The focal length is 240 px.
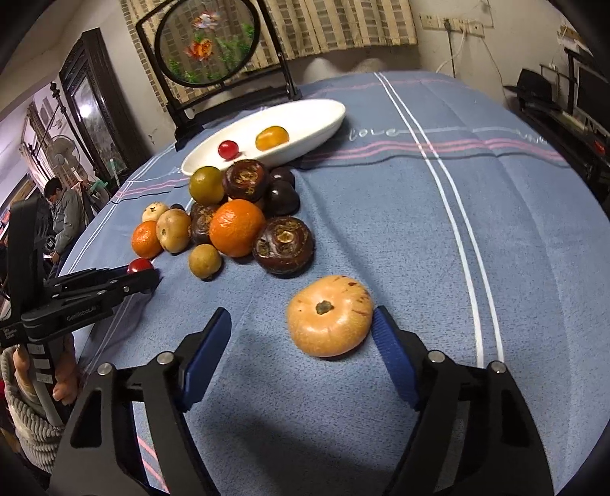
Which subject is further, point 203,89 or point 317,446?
point 203,89

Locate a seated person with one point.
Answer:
[61,214]

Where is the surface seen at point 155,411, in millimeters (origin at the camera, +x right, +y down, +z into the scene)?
(-42, 46, 45)

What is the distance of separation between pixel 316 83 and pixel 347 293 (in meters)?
0.70

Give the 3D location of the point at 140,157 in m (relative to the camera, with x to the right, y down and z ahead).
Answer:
(-1.187, -0.670, 1.320)

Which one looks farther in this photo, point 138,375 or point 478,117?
point 478,117

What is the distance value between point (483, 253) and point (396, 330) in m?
0.09

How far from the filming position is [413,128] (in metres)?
0.25

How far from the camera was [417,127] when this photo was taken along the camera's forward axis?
245mm

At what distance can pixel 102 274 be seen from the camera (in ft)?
0.57

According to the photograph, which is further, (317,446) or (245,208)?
(245,208)

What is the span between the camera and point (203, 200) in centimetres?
21.3

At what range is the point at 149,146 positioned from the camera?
1.38 m

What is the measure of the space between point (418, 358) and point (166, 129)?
178.4 cm

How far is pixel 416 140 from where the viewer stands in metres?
0.23

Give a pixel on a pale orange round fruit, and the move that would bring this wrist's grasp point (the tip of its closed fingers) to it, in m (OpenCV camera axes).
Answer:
[330,317], offset (0.012, -0.005, -0.026)

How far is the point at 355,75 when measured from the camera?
52.5 centimetres

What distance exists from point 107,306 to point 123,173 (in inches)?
71.28

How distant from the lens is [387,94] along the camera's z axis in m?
0.35
